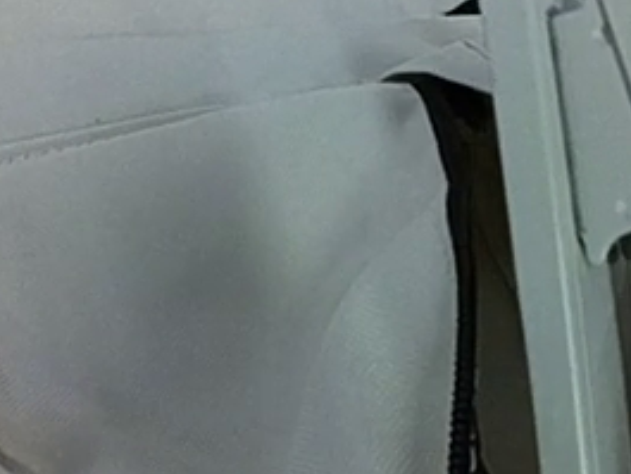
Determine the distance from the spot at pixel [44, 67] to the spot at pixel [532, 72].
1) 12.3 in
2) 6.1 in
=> 2
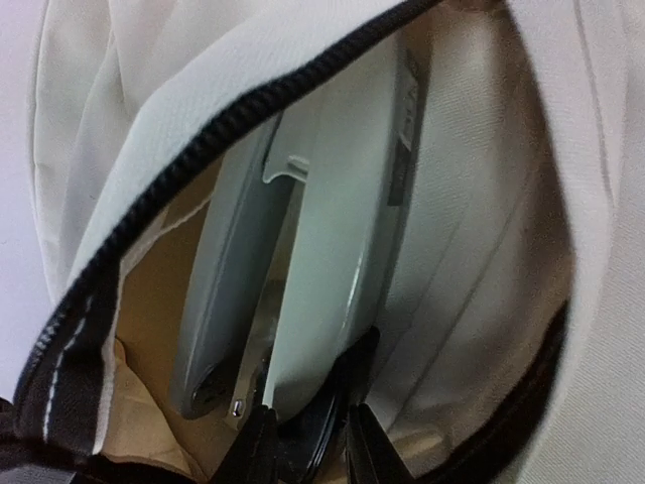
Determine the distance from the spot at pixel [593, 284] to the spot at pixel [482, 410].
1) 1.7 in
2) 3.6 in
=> 1
